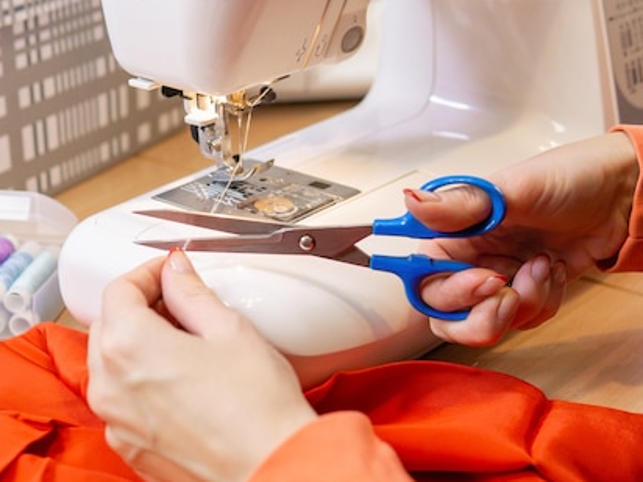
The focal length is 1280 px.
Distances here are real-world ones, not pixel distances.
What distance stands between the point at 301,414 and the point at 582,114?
582mm

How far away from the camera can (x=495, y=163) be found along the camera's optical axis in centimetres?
113

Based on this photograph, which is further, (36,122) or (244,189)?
(36,122)

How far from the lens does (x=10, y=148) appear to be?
129cm

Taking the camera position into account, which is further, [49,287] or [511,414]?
[49,287]

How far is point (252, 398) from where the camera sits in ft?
2.26

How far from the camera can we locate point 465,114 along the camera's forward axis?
1206 mm

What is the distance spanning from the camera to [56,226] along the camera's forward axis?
3.75ft

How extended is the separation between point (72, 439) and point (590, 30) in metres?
0.59

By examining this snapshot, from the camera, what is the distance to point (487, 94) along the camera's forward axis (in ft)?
3.95

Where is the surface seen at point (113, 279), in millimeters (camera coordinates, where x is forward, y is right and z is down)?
(857, -140, 26)

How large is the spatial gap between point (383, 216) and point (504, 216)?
5.8 inches

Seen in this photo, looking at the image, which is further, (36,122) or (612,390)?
(36,122)

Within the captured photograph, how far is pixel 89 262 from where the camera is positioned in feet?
3.05

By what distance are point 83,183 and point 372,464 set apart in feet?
2.60

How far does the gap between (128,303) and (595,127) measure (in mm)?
570

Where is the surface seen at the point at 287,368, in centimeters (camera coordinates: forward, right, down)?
(73, -2, 7)

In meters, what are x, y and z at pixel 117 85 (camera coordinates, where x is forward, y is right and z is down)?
(1.41, -0.23, -0.17)

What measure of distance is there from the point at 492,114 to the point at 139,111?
44 cm

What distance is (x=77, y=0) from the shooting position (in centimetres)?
134

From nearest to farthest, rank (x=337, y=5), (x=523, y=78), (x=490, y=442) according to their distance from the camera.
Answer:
1. (x=490, y=442)
2. (x=337, y=5)
3. (x=523, y=78)

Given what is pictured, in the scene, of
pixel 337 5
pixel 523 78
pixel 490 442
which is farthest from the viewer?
pixel 523 78

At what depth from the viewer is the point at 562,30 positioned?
45.1 inches
